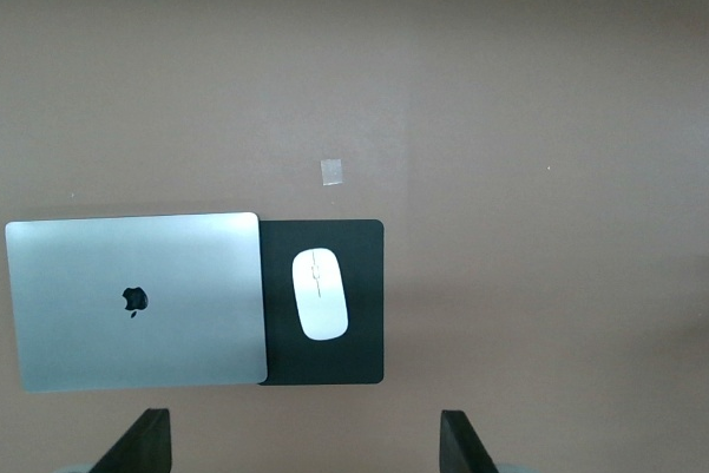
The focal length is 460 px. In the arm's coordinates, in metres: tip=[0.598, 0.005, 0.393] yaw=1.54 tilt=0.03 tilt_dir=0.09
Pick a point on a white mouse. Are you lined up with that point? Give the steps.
White mouse: pixel (316, 277)
Spot straight below the gripper: (325, 262)
Offset right in the image ≈ -0.012 m
Offset up in the image ≈ -0.016 m
Image right, in the arm's axes = (cos(yaw), sin(yaw)) = (cos(1.54), sin(1.54)) = (0.031, 1.000)
Image up, in the arm's axes = (-sin(yaw), cos(yaw)) = (-1.000, 0.031)
Move = offset right × image right + offset up × image up = -0.012 × (0.031, 1.000) + (-0.016) × (-1.000, 0.031) = (0.016, -0.012) m
New position = tip + move = (0.598, 0.005) + (0.016, -0.012) = (0.614, -0.007) m
Length of the move = √(0.016² + (-0.012)²) = 0.02000 m
Lined up (within 0.02 m)? 0.02000 ≥ 0.02, so no
